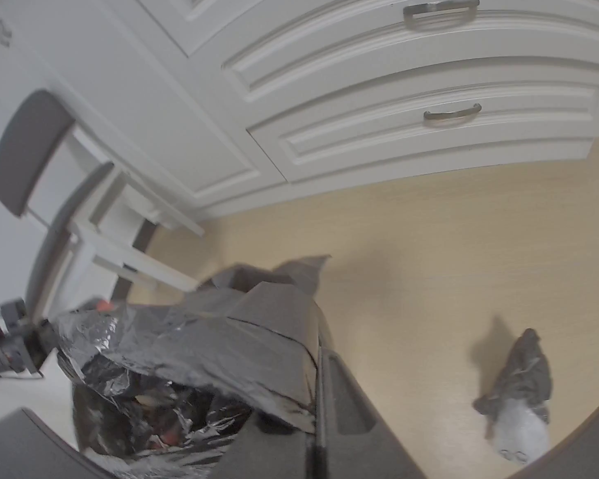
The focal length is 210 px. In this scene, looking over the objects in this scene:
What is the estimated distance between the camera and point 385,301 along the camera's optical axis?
367mm

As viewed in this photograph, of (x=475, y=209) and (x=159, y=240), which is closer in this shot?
(x=475, y=209)

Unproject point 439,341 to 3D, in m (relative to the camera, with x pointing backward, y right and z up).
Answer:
(-0.287, 0.228, -0.167)

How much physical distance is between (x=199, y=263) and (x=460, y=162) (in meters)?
0.840

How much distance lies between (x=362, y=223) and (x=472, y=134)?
0.993 ft

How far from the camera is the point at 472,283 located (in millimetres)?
299

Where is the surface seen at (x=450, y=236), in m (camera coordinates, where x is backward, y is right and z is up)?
(-0.358, 0.294, 0.006)

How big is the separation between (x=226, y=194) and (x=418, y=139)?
550mm

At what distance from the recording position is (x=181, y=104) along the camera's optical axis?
37.7 centimetres

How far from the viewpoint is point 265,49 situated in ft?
0.865

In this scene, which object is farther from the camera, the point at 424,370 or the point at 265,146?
the point at 265,146

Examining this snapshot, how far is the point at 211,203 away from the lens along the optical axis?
0.724 m

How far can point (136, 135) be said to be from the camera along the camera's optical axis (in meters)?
0.462

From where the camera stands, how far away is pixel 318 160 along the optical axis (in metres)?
0.469

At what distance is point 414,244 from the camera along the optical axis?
390 mm

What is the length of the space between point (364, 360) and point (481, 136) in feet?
1.591

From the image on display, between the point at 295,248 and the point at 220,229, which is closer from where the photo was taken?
the point at 295,248

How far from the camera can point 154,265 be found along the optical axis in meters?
0.379

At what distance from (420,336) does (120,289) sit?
131.0cm

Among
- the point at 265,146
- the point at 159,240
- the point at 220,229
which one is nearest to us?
the point at 265,146

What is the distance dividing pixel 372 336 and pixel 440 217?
0.274 meters

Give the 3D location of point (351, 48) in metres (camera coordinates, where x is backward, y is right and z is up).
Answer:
(-0.242, 0.073, 0.282)

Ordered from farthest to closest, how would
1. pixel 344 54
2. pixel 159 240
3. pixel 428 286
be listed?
pixel 159 240
pixel 428 286
pixel 344 54
